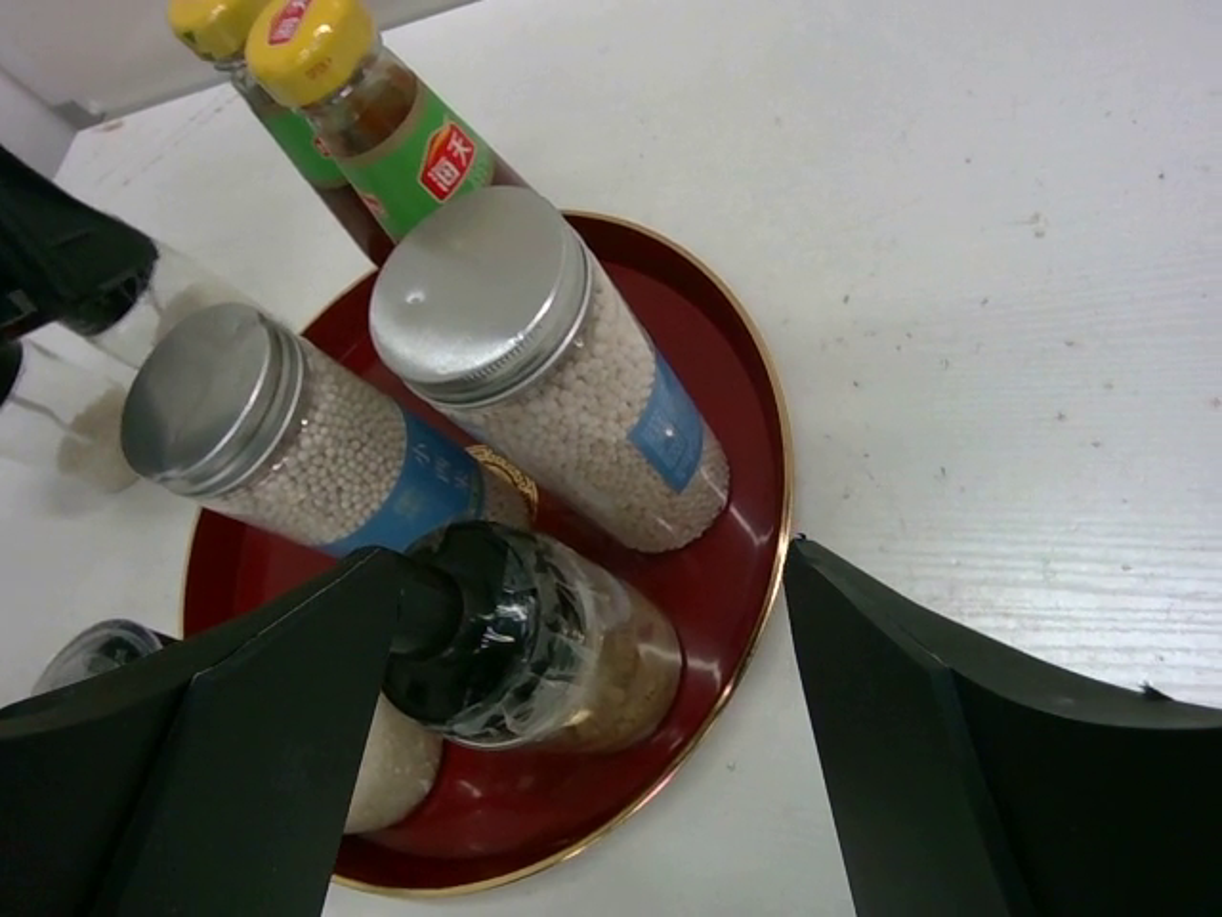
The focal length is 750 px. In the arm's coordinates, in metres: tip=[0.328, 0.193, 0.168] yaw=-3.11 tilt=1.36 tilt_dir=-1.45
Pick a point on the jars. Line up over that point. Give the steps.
Jars: at (258, 430)
Spot straight below the gripper: (749, 674)
Gap right in the image ~ -0.097 m
Gap up in the image ~ 0.050 m
Image right, in the arm's axes = (cos(yaw), sin(yaw)) = (cos(-3.11), sin(-3.11)) = (-1.000, -0.032)
Image up, in the arm's axes = (-sin(yaw), cos(yaw)) = (0.032, -1.000)
Move = gap right * image right + gap up * image up = -0.097 * (-1.000, -0.032) + 0.050 * (0.032, -1.000) = (0.099, -0.047) m
Target = tip + move = (0.328, 0.193) + (0.099, -0.047) = (0.427, 0.146) m
Length of the move = sqrt(0.099**2 + (-0.047)**2) = 0.110 m
Lined up before moving (within 0.02 m)? 0.110 >= 0.02, so no
